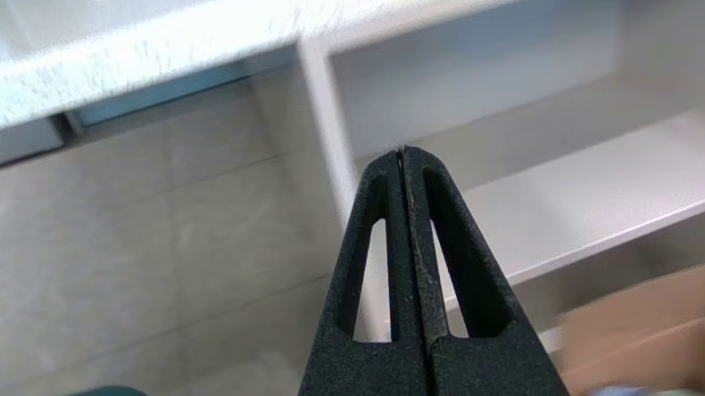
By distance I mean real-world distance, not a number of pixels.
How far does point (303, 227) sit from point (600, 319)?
0.91 m

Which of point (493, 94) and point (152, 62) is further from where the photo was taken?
point (493, 94)

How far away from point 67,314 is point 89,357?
188mm

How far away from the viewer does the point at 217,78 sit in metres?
2.29

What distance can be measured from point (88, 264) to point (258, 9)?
4.574ft

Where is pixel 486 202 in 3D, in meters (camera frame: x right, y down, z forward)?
(0.180, 0.006, 0.780)

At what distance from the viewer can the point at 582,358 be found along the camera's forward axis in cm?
81.2

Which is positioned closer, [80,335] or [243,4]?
[243,4]

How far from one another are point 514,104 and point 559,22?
0.15 metres

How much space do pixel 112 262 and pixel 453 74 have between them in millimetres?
1131

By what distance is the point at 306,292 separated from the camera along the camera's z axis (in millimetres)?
1372

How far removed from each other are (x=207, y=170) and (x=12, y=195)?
0.70 m

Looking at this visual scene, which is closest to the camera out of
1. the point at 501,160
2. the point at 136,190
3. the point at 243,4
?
the point at 243,4

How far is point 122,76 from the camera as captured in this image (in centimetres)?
42.1

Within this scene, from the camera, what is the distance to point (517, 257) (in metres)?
0.70

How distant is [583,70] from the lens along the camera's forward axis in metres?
0.97

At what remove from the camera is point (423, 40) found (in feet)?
2.79

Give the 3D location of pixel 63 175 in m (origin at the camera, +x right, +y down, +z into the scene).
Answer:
(-0.997, -0.079, 1.996)

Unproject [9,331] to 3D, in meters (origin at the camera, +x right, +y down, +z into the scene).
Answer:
(-0.860, 0.333, 1.453)

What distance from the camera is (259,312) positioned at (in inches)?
53.14

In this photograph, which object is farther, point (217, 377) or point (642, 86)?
point (217, 377)

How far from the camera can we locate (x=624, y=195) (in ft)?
2.46

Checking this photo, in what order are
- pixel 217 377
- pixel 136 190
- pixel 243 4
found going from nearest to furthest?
pixel 243 4, pixel 217 377, pixel 136 190
